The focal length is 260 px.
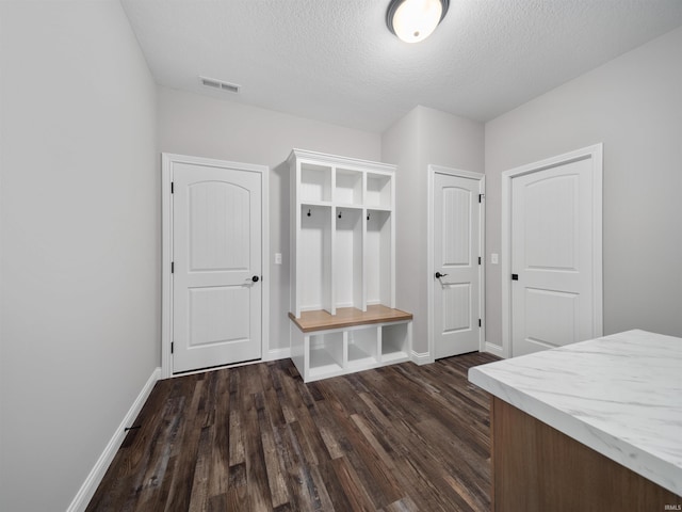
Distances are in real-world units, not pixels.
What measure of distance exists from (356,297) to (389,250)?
27.1 inches

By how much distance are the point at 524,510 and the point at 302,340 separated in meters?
2.01

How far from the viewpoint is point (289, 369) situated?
8.59 ft

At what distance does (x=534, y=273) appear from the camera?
2.64 meters

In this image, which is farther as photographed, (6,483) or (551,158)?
(551,158)

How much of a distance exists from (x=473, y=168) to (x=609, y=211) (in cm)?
131

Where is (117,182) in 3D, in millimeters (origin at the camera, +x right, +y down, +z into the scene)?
(-1414, -462, 1619)

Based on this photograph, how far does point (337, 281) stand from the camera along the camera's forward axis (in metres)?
3.08

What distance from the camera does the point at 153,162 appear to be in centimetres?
234

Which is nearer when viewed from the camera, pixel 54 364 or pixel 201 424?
pixel 54 364

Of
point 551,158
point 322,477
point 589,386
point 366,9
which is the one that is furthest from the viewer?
point 551,158

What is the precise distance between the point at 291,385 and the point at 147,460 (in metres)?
1.06

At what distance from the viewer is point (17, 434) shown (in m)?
0.85

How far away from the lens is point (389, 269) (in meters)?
3.08

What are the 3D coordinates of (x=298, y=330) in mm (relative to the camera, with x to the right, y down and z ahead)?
(-423, 744, 2568)

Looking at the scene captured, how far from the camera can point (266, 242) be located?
2791 millimetres

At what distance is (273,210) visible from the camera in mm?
2855

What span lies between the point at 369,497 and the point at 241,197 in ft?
8.49

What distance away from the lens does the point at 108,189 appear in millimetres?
1496

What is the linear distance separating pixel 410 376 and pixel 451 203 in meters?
1.90

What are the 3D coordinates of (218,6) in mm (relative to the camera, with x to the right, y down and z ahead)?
(-798, -1628, 1673)

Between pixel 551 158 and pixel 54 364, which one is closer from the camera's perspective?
pixel 54 364

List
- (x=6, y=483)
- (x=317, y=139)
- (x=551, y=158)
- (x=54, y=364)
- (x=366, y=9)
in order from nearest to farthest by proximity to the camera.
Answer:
1. (x=6, y=483)
2. (x=54, y=364)
3. (x=366, y=9)
4. (x=551, y=158)
5. (x=317, y=139)
